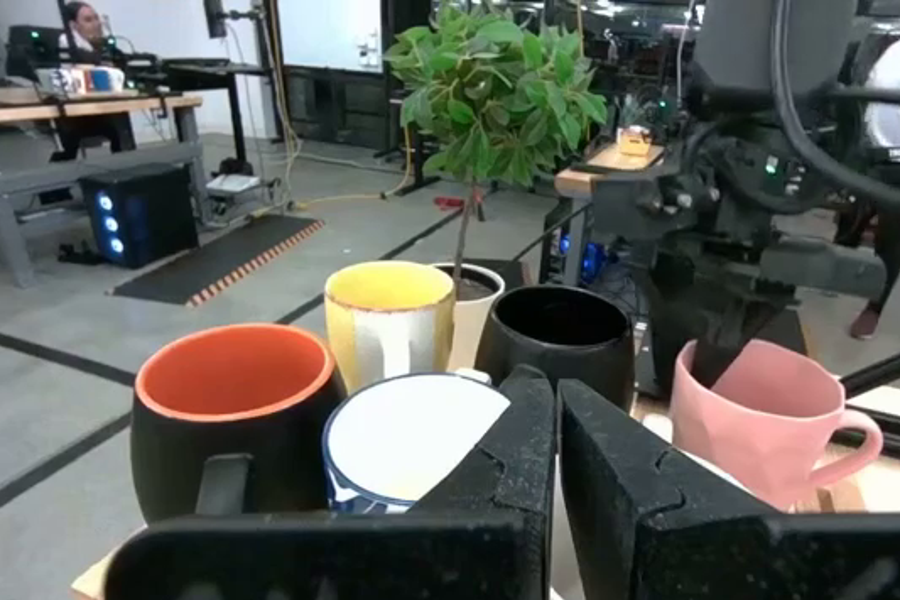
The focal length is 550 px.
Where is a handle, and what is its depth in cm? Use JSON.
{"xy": [227, 467], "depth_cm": 22.4}
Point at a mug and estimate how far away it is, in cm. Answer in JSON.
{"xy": [760, 423], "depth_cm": 29.3}
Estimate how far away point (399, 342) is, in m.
0.338
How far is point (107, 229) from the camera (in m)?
3.192
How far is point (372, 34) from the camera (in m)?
4.944
